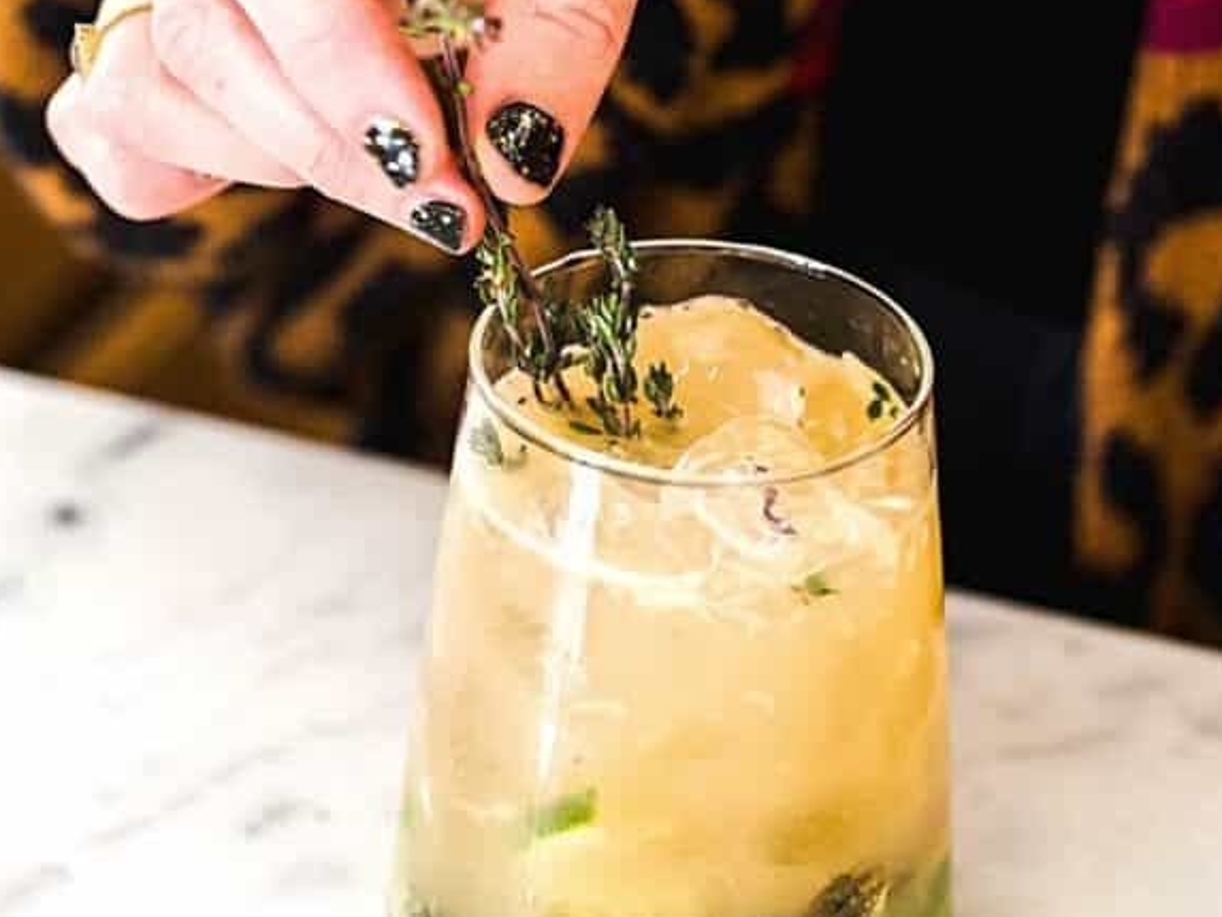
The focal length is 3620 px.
What's the z-distance of the stemless wine glass @ (687, 721) from the camera?
Answer:
53.6 cm.
Jaw opening for the ice cube @ (768, 497)?
Answer:
2.8 cm.
Identify the one closer to the camera: the ice cube @ (768, 497) or the black shirt @ (1014, 24).
Answer:
The ice cube.
